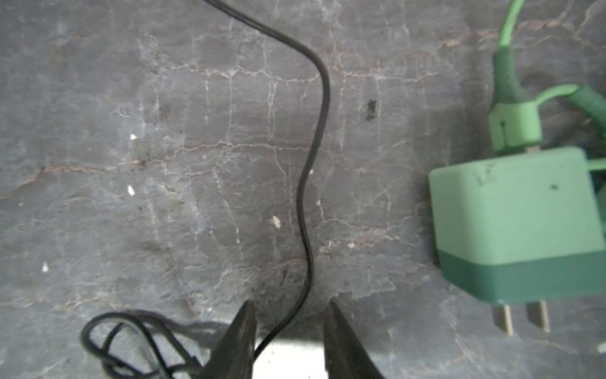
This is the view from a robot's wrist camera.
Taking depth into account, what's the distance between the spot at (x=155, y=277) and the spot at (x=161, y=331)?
approx. 2.4 centimeters

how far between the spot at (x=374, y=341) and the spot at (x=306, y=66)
approx. 12.3 centimeters

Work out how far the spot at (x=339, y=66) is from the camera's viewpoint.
approx. 9.7 centimeters

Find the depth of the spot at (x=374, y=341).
approx. 9.8 centimeters

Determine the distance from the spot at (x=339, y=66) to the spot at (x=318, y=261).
approx. 8.5 centimeters

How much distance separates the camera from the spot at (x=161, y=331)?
approx. 10.2 centimeters

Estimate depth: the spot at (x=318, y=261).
approx. 9.9 centimeters

